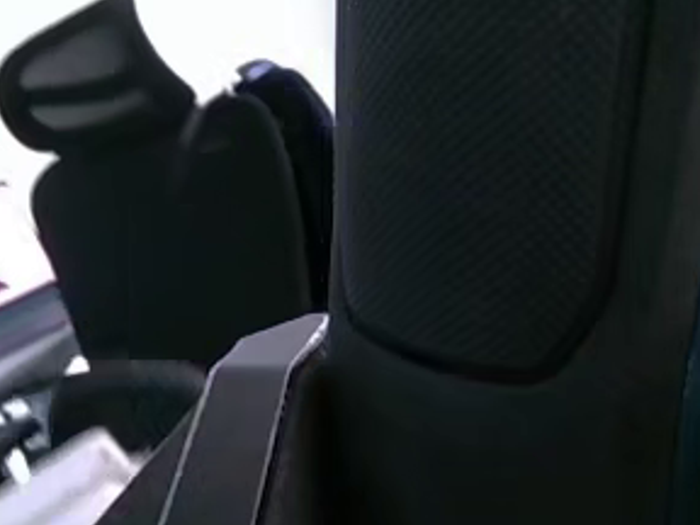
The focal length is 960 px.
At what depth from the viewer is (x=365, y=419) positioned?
0.08 m

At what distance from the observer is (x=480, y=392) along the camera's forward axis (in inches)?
2.76

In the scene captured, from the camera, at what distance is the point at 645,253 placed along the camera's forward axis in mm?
64

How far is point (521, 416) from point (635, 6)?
0.03 m

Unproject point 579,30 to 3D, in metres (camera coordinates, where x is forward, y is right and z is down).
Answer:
(0.060, 0.015, -0.015)

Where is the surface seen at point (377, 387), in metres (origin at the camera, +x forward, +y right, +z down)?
(0.076, 0.002, 0.010)

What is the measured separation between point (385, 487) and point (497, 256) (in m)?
0.02

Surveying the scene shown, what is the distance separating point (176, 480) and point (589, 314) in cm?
3.2

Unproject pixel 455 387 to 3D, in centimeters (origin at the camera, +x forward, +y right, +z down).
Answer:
(7.1, 0.8, 0.9)

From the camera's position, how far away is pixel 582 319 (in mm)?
66

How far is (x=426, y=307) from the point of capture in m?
0.07

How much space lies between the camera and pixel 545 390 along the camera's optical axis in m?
0.07

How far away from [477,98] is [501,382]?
0.02 metres

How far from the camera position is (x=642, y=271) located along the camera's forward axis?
6.4 cm

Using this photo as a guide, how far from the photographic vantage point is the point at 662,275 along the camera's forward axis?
0.212ft

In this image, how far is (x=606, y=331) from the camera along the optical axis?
0.217 ft

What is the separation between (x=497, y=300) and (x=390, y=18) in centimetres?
2.1
